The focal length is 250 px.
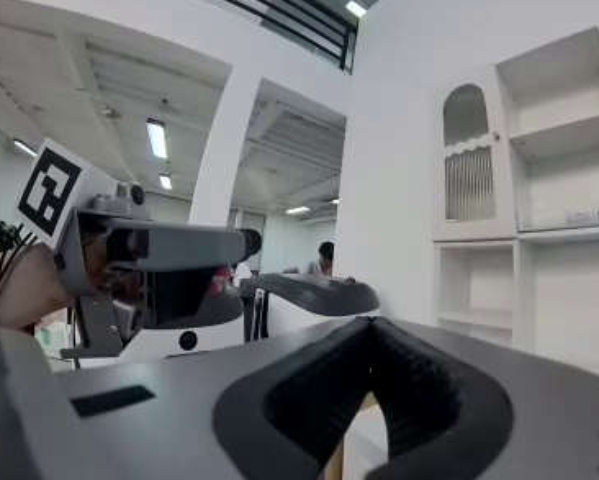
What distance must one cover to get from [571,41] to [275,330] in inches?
60.37

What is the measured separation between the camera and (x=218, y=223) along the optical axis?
1.49 meters

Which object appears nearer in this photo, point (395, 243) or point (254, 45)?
point (395, 243)

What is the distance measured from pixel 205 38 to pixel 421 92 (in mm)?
1491

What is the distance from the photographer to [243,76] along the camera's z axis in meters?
1.51

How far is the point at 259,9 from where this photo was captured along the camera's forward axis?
5.662 feet

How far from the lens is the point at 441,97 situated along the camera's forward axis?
758 millimetres

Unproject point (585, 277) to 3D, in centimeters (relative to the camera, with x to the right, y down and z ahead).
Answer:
(87.3, 17.6, 45.8)

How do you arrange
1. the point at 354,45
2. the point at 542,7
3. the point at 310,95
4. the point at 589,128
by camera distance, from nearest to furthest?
the point at 589,128 < the point at 542,7 < the point at 310,95 < the point at 354,45

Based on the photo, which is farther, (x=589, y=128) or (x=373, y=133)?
(x=373, y=133)

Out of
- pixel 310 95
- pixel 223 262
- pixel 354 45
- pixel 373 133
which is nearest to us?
pixel 223 262

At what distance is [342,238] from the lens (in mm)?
1718

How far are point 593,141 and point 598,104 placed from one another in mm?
194

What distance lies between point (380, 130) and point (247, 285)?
4.024 ft

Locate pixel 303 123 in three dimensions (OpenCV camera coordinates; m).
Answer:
(-0.003, -1.146, 2.332)

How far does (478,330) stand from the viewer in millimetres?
707

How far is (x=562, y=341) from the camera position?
512 millimetres

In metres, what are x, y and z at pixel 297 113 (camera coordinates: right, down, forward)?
(-0.069, -1.128, 2.103)

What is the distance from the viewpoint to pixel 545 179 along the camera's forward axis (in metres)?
0.57

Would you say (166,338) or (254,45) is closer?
(166,338)

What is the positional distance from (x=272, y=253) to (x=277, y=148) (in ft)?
12.49

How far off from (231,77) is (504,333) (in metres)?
1.99

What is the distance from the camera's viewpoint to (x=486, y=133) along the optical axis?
0.59 m
